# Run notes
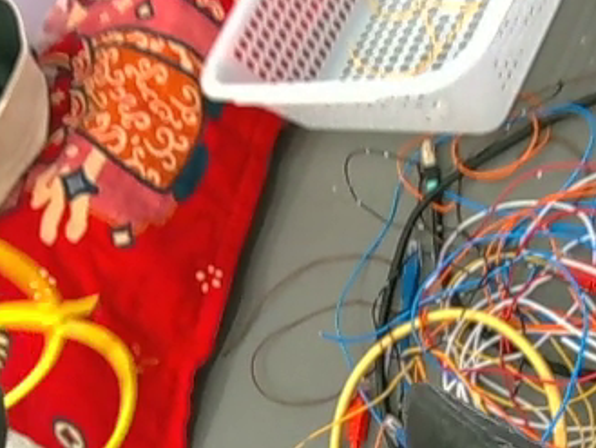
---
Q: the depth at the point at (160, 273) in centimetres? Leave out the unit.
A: 56.3
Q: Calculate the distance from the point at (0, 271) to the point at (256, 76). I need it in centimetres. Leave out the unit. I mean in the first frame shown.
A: 27.0
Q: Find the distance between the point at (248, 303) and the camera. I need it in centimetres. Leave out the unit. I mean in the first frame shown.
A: 58.9
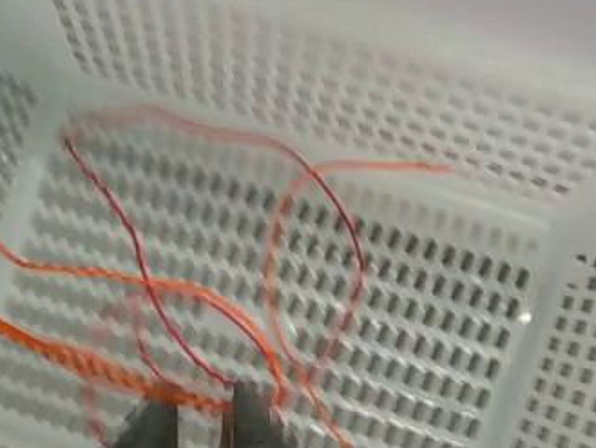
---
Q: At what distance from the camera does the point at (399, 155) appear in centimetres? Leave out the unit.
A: 35.6
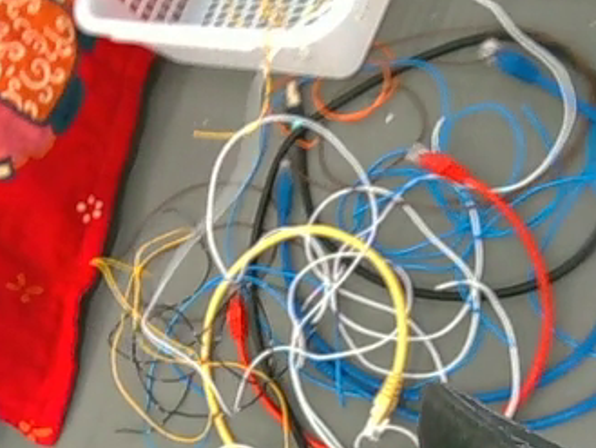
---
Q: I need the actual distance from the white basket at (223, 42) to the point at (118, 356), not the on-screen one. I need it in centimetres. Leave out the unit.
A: 26.0
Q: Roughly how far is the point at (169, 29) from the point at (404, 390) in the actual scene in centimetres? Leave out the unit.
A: 31.2
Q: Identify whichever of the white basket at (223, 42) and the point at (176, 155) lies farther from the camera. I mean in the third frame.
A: point at (176, 155)
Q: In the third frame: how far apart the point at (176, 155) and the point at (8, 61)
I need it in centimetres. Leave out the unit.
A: 15.9
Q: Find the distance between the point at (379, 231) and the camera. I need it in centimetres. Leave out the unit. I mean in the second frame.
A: 37.2
